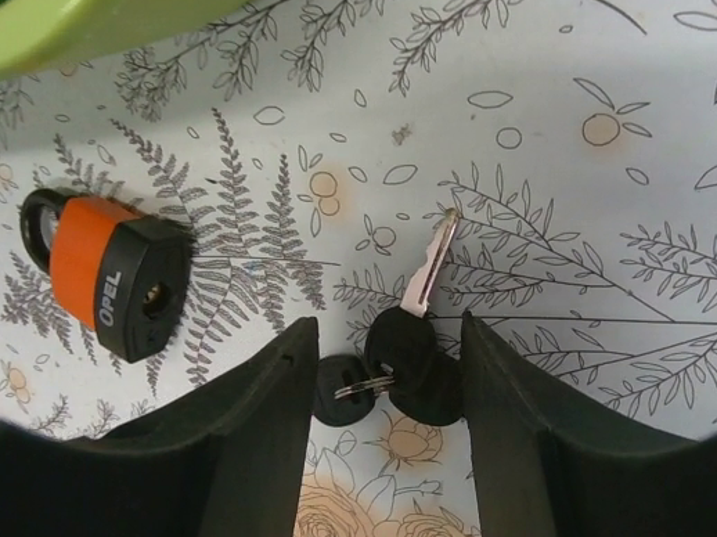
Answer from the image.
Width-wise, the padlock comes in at 4 cm.
